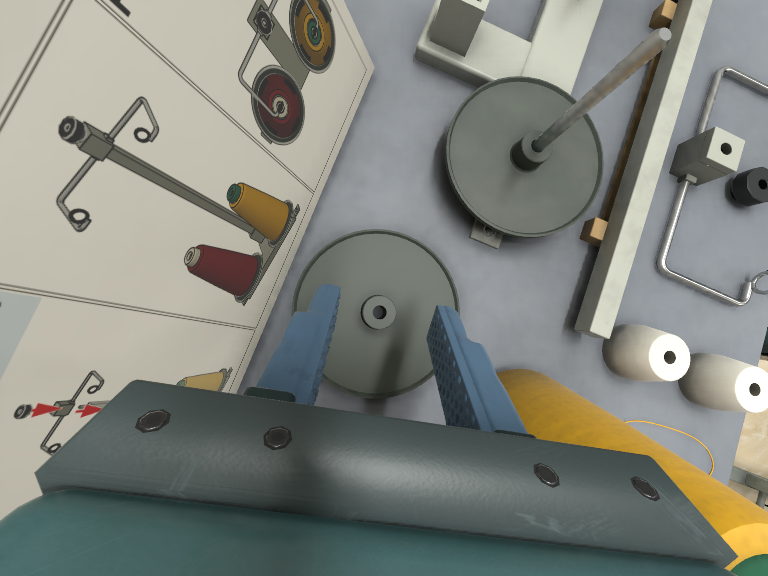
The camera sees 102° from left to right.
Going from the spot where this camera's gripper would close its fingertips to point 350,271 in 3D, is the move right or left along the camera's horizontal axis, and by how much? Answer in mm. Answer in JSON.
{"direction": "left", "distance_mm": 24}

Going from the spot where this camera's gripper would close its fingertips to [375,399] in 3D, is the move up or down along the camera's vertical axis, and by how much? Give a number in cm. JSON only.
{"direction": "down", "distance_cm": 6.7}

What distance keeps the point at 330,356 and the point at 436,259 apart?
0.099 m

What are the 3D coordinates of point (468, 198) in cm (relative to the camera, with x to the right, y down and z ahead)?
(5.8, -6.1, 21.3)

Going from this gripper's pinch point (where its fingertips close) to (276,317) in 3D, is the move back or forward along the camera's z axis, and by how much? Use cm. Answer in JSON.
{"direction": "forward", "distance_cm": 6.8}

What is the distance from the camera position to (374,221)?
0.761 feet

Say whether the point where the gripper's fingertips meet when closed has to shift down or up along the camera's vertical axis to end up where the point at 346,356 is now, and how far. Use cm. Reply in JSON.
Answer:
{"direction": "down", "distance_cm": 3.4}

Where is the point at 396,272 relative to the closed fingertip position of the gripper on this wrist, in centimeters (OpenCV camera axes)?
(0.8, -2.3, 6.7)

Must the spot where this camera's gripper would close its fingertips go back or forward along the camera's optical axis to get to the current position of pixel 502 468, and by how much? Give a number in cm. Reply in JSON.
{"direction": "back", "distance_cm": 9.4}

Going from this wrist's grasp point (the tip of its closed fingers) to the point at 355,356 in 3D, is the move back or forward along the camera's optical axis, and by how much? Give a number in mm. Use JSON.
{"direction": "forward", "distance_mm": 60}

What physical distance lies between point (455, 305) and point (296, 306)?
110 millimetres

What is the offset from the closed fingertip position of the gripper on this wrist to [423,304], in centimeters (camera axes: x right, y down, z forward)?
(2.7, -0.1, 6.7)

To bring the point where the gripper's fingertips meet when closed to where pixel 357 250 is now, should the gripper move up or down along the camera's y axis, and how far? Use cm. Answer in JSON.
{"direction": "up", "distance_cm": 3.8}

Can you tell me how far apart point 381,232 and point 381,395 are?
11.2 cm

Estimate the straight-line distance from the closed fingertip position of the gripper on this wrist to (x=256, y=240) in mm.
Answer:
94

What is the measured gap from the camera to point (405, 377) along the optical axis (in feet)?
0.704

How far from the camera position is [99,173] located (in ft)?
0.386

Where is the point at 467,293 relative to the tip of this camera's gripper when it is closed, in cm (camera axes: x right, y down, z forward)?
(6.2, -0.8, 8.3)

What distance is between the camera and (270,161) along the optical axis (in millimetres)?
180

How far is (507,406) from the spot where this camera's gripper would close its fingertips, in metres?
0.073
